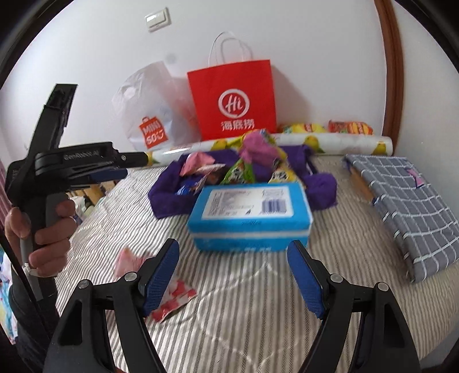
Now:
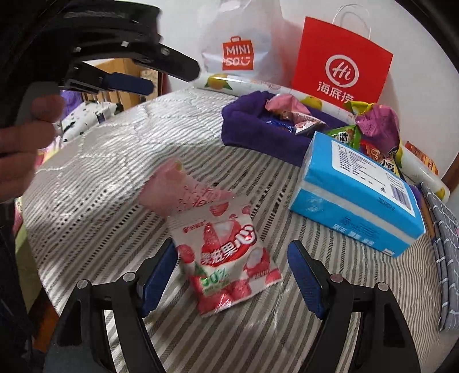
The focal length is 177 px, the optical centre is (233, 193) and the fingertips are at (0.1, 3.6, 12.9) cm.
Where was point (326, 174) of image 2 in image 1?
[199, 224]
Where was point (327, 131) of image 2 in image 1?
[226, 172]
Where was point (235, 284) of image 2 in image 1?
[169, 302]
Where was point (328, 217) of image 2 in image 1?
[222, 247]
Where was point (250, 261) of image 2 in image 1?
[171, 289]
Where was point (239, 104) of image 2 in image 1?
[157, 186]
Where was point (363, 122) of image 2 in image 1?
[244, 153]
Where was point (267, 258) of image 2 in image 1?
[183, 284]
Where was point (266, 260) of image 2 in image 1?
[182, 287]
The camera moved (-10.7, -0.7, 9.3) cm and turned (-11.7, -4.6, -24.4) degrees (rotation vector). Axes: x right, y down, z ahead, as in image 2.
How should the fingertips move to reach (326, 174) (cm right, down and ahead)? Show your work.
Match in image 1: (199, 224)
Lens distortion: too large to triangulate
Depth: about 12.9 cm
Right of the camera: about 7.6 cm
Down from the camera: about -1.5 cm
From the fingertips = (right, down, depth) - fingertips = (7.6, -1.5, 12.9) - (0.1, 3.6, 12.9) = (7.5, -5.1, 0.0) cm
Is that point where the fingertips would close? no
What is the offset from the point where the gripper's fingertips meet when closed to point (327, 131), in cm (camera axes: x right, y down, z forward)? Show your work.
Match in image 1: (226, 172)
Lens distortion: too large to triangulate
Depth: about 25.2 cm
Right of the camera: about 15.5 cm
Down from the camera: about -10.3 cm
From the fingertips = (right, down, depth) - fingertips = (15.5, -10.3, 25.2) - (0.1, 3.6, 12.9) = (15.4, -13.9, 12.3) cm
Is that point where the fingertips would close? no
